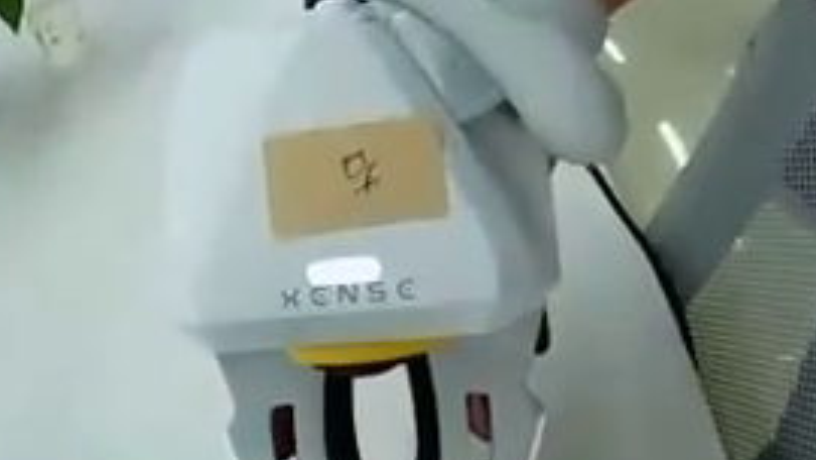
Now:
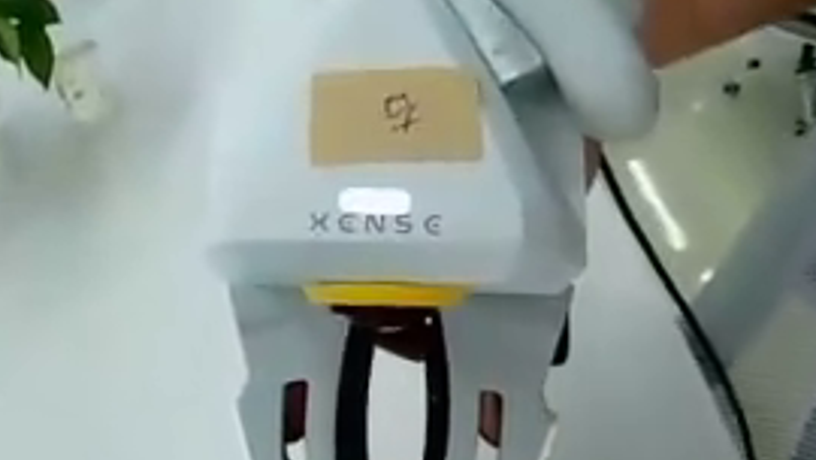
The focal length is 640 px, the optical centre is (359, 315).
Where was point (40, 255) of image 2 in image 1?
[4, 191]
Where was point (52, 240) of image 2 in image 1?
[17, 177]
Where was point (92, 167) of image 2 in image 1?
[64, 108]
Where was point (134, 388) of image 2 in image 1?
[64, 310]
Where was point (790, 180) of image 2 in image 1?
[757, 68]
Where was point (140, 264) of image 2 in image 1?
[91, 193]
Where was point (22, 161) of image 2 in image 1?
out of view
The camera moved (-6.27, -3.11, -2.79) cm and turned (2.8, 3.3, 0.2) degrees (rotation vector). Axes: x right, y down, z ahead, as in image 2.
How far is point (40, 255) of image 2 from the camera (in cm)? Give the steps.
In image 1: (4, 191)
Lens distortion: too large to triangulate
Depth by eye ≈ 50.6 cm
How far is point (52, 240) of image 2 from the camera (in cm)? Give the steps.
In image 1: (17, 177)
Lens distortion: too large to triangulate
Depth by eye ≈ 52.0 cm
